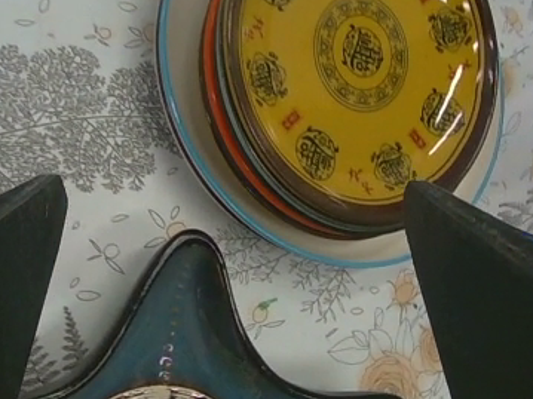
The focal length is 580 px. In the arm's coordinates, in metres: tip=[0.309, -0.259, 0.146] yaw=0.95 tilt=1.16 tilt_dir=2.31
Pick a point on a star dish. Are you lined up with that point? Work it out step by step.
Star dish: pixel (221, 392)
Spot straight below the gripper: (109, 221)
Error right in the picture ≈ 0.051 m
Error up in the picture ≈ -0.073 m
Picture right, in the arm's axes = (cos(yaw), sin(yaw)) = (cos(0.95), sin(0.95)) = (0.582, 0.813)
Picture up, in the arm's axes = (-sin(yaw), cos(yaw)) = (-0.813, 0.582)
Move = error right × picture right + error up × picture up = 0.051 × (0.582, 0.813) + (-0.073) × (-0.813, 0.582) = (0.089, -0.001) m
New position = tip + move = (0.309, -0.259) + (0.089, -0.001) = (0.398, -0.260) m
Length of the move = √(0.089² + (-0.001)²) = 0.089 m
Lined up (within 0.02 m)? 0.089 ≥ 0.02, so no
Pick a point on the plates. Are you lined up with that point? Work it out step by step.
Plates: pixel (361, 51)
Spot straight below the gripper: (109, 221)
Error right in the picture ≈ 0.097 m
Error up in the picture ≈ 0.077 m
Picture right, in the arm's axes = (cos(yaw), sin(yaw)) = (cos(0.95), sin(0.95)) = (0.582, 0.813)
Picture up, in the arm's axes = (-sin(yaw), cos(yaw)) = (-0.813, 0.582)
Move = error right × picture right + error up × picture up = 0.097 × (0.582, 0.813) + 0.077 × (-0.813, 0.582) = (-0.006, 0.124) m
New position = tip + move = (0.309, -0.259) + (-0.006, 0.124) = (0.303, -0.135) m
Length of the move = √((-0.006)² + 0.124²) = 0.124 m
Lined up (within 0.02 m)? 0.124 ≥ 0.02, so no
